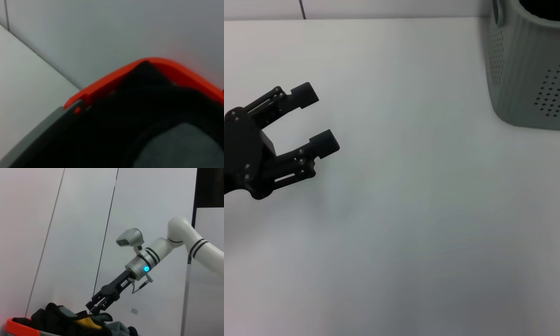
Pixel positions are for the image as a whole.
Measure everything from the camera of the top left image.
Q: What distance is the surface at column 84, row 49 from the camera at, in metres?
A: Roughly 0.484 meters
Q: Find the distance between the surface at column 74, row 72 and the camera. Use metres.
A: Roughly 0.541 meters
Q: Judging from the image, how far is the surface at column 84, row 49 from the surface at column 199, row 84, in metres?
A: Roughly 0.200 meters
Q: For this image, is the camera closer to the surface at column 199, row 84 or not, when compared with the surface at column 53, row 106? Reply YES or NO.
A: YES
